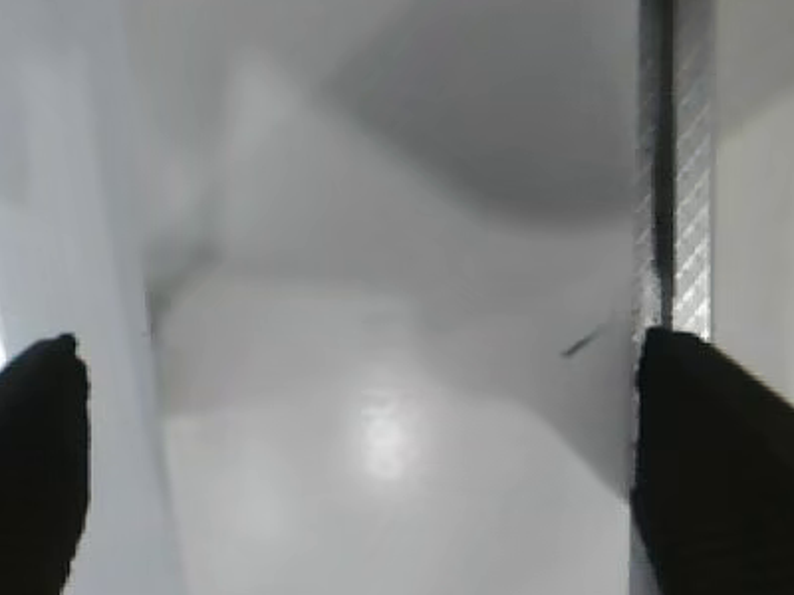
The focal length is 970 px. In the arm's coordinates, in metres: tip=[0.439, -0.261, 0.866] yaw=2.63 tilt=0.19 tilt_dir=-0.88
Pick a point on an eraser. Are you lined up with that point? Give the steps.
Eraser: at (382, 248)
Where the gripper would land: (357, 393)
Gap right in the picture ≈ 0.003 m
Gap up in the picture ≈ 0.019 m
Picture right, in the arm's axes = (cos(yaw), sin(yaw)) = (cos(2.63), sin(2.63)) = (-0.872, 0.490)
Picture up, in the arm's axes = (-sin(yaw), cos(yaw)) = (-0.490, -0.872)
Move = gap right · picture right + gap up · picture up = 0.003 · (-0.872, 0.490) + 0.019 · (-0.490, -0.872) = (-0.012, -0.015) m
Goal = tip + move = (0.439, -0.261) + (-0.012, -0.015) = (0.427, -0.276) m
Distance to move = √((-0.012)² + (-0.015)²) = 0.019 m
Lined up (within 0.02 m)? 0.019 < 0.02, so yes
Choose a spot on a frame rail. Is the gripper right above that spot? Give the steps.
Frame rail: at (671, 48)
Where the gripper would land: (357, 393)
Gap right in the picture ≈ 0.039 m
Gap up in the picture ≈ 0.036 m
Picture right, in the arm's axes = (cos(yaw), sin(yaw)) = (cos(2.63), sin(2.63)) = (-0.872, 0.490)
Picture up, in the arm's axes = (-sin(yaw), cos(yaw)) = (-0.490, -0.872)
Move = gap right · picture right + gap up · picture up = 0.039 · (-0.872, 0.490) + 0.036 · (-0.490, -0.872) = (-0.052, -0.012) m
Goal = tip + move = (0.439, -0.261) + (-0.052, -0.012) = (0.387, -0.273) m
Distance to move = √((-0.052)² + (-0.012)²) = 0.053 m
Lined up (within 0.02 m)? 0.053 ≥ 0.02, so no
